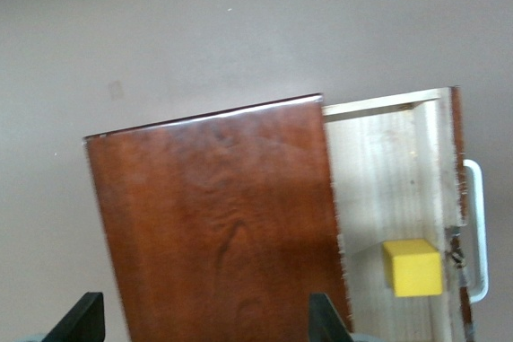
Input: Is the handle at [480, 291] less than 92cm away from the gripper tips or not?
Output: yes
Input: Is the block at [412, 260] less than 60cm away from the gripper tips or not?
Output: yes
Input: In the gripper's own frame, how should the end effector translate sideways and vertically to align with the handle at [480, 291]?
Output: 29.9cm right, 9.7cm down
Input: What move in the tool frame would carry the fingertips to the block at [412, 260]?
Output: 21.1cm right, 5.6cm down, 21.1cm forward
